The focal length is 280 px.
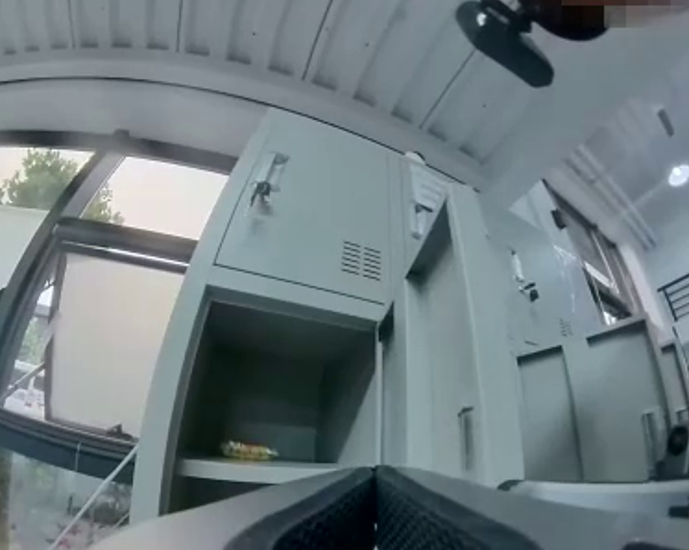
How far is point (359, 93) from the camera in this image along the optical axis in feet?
4.908

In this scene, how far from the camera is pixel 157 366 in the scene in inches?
10.60

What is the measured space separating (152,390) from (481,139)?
1.982 meters

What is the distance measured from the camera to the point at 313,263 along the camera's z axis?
414 millimetres

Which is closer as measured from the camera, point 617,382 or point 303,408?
point 617,382

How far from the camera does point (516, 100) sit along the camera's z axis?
1.360 metres

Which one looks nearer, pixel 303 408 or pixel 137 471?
pixel 137 471

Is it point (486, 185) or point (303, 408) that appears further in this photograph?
point (486, 185)

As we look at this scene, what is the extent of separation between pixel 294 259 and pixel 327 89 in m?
1.488

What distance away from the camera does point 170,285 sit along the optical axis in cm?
110.9

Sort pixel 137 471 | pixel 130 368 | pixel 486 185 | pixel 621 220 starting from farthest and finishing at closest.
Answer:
pixel 621 220
pixel 486 185
pixel 130 368
pixel 137 471

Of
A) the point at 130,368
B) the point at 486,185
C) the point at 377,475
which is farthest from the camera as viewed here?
the point at 486,185

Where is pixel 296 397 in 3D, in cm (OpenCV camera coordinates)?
(-12.8, 30.9, 66.1)

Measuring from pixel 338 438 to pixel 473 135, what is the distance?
183.8 cm

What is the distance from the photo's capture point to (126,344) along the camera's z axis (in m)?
0.943

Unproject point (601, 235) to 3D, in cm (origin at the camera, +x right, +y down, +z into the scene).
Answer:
(479.4, -100.5, 412.9)

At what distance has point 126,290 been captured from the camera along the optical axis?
3.402 ft

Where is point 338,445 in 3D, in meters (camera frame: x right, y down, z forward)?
(-0.017, 0.329, 0.474)

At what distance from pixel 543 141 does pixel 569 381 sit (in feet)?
4.885

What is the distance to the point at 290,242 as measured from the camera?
0.421 meters

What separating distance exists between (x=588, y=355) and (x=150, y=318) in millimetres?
1369

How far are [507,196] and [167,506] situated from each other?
2018 mm

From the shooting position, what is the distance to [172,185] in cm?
136.6
